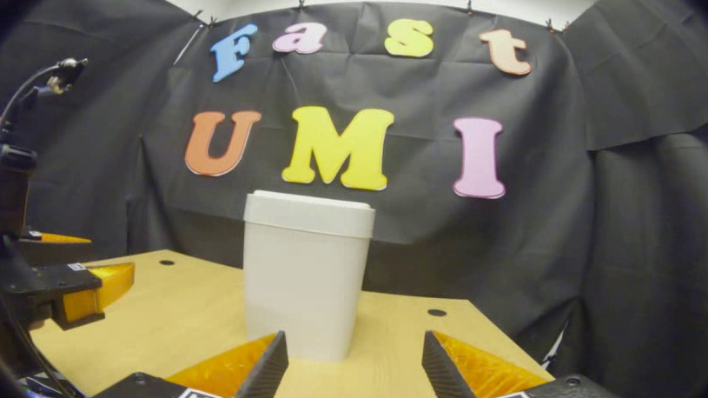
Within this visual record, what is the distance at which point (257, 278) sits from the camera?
39.8cm

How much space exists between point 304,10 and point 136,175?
1.15 meters

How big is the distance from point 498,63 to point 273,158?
0.93 m

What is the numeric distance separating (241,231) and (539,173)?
1039 mm

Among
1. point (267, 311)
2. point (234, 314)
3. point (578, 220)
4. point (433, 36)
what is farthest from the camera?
point (433, 36)

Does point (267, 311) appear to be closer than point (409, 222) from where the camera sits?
Yes

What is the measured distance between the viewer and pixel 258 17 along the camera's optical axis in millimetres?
1042

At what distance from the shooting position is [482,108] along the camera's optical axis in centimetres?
83.1

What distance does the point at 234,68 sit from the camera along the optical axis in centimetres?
101.2

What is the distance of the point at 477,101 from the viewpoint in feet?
2.76

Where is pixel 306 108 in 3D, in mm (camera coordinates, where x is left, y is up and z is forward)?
(172, 372, 939)

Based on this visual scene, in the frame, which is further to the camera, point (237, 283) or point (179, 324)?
point (237, 283)

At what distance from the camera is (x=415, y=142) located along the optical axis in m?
0.88

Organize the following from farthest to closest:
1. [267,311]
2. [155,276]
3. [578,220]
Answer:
[578,220]
[155,276]
[267,311]

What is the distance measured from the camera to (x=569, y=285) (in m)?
0.69

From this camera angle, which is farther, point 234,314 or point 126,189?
point 126,189

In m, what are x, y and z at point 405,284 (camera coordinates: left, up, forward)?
(-0.165, -0.311, 0.842)

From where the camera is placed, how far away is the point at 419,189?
848 mm

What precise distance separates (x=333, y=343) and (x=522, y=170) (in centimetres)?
79.0

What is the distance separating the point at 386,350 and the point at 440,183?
1.898 feet

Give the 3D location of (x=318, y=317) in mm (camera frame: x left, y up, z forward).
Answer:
(57, -208, 392)

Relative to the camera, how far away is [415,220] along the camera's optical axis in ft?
2.75

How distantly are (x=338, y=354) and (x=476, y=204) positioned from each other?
0.64 metres
